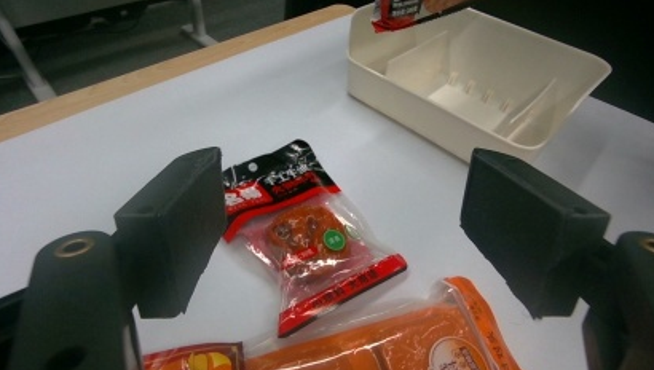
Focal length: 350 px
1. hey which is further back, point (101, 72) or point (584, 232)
point (101, 72)
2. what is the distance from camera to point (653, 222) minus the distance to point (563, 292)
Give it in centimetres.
25.0 centimeters
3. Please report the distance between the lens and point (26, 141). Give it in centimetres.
32.3 centimeters
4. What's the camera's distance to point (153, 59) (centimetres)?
162.1 centimeters
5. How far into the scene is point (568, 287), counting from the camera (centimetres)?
7.6 centimeters
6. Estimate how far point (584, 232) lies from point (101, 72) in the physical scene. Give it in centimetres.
186.2 centimeters
